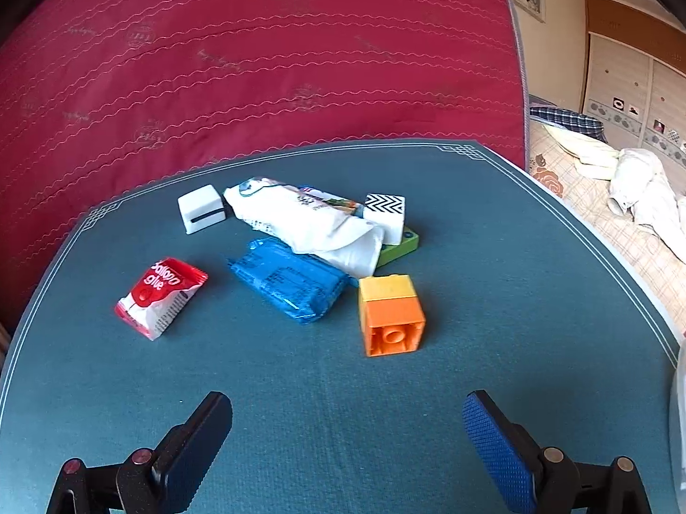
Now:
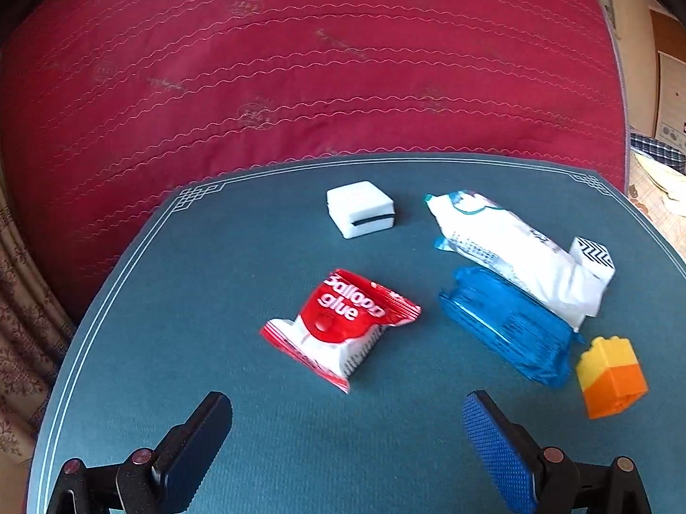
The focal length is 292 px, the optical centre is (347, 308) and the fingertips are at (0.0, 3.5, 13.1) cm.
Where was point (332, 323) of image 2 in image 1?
[149, 294]
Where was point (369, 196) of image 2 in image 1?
[206, 196]
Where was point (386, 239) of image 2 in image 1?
[217, 229]
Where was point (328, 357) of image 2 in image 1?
[142, 317]
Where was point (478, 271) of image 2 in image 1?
[267, 240]
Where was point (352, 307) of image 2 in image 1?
[162, 281]
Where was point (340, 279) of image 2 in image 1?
[161, 263]
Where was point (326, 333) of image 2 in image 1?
[144, 301]
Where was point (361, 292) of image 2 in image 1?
[170, 270]
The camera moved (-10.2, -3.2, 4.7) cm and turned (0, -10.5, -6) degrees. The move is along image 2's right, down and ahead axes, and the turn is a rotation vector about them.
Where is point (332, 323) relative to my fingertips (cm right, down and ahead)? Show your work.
In image 1: (149, 294)
Lens distortion: too large to triangulate
Depth by eye ≈ 15.5 cm
Right of the camera = (x − centre x) × depth ÷ focal length = (332 − 347) × 15.5 ÷ 292 = -0.8 cm
Down from the camera = (y − centre y) × depth ÷ focal length = (323 − 308) × 15.5 ÷ 292 = 0.8 cm
From the fingertips = (right, down, depth) − fingertips = (-0.8, 0.8, 15.5) − (0.0, 3.5, 13.1) = (-0.8, -2.7, 2.4) cm
Is that point where the fingertips would close? no
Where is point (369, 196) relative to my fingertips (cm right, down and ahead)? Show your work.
In image 1: (206, 196)
Lens distortion: too large to triangulate
Depth by eye ≈ 23.7 cm
Right of the camera ≈ 1.9 cm
Down from the camera ≈ -9.6 cm
From the fingertips = (right, down, depth) − fingertips = (1.9, -9.6, 23.7) − (0.0, 3.5, 13.1) = (1.9, -13.1, 10.6) cm
Is that point where the fingertips would close? no
